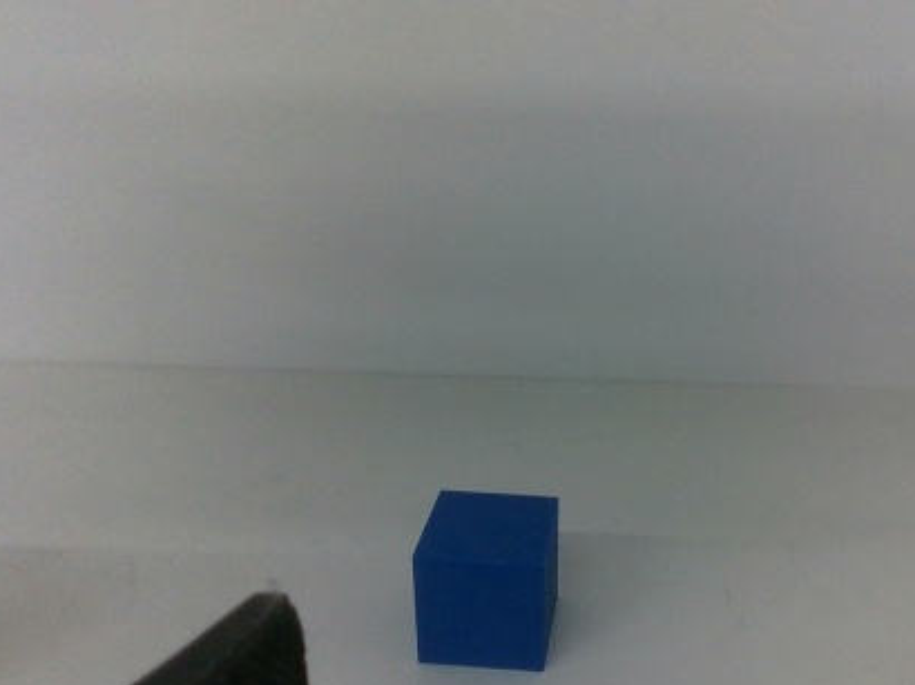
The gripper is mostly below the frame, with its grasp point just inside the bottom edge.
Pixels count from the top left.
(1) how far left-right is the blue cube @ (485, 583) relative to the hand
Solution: 3 centimeters to the left
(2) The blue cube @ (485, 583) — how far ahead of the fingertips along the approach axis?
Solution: 23 centimeters
